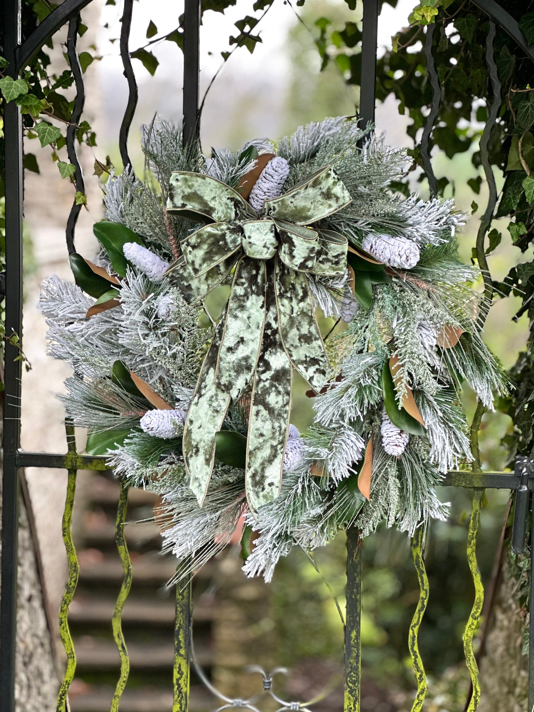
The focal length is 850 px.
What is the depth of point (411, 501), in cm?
128.0
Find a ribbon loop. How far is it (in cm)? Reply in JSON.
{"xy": [310, 198], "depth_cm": 120.9}
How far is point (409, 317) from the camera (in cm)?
124.9
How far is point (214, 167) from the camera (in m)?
1.278
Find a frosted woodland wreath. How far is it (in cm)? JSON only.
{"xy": [267, 334], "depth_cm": 126.8}
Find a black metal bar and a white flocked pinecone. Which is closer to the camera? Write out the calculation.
Black metal bar: pixel (72, 126), depth: about 143.2 cm
White flocked pinecone: pixel (269, 183), depth: about 125.0 cm
Depths: 125.0 < 143.2
Closer to the camera: white flocked pinecone
